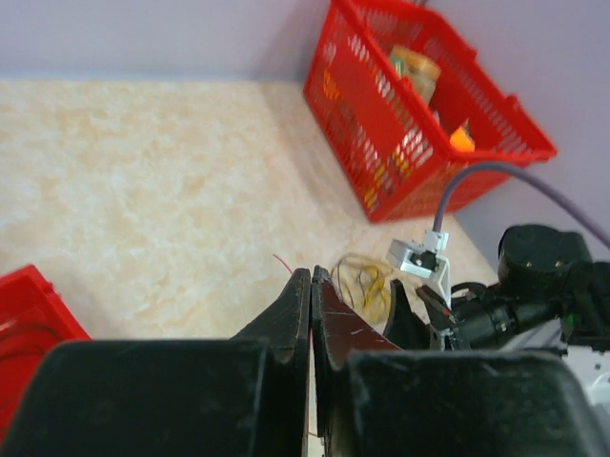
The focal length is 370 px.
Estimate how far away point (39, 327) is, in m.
0.41
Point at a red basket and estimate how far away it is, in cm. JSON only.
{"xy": [395, 152], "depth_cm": 62.3}
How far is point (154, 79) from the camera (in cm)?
69.8
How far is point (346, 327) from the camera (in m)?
0.09
